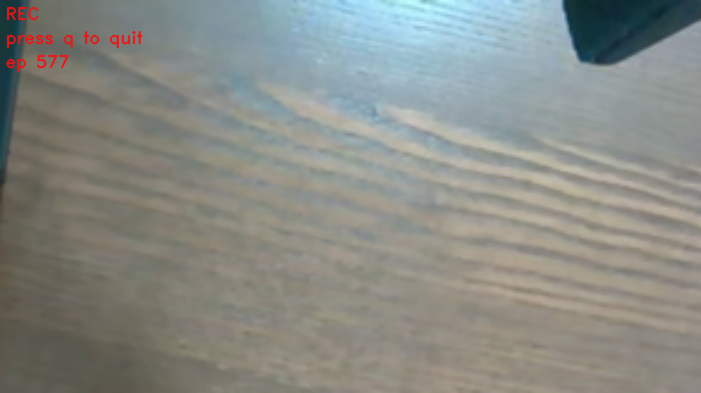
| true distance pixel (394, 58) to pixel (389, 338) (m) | 0.137 |
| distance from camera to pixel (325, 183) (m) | 0.372 |
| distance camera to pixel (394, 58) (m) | 0.372 |
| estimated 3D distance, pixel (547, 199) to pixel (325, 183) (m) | 0.109 |
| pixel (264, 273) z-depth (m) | 0.371 |
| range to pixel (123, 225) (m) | 0.360 |
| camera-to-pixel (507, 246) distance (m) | 0.387 |
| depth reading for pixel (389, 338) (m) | 0.382 |
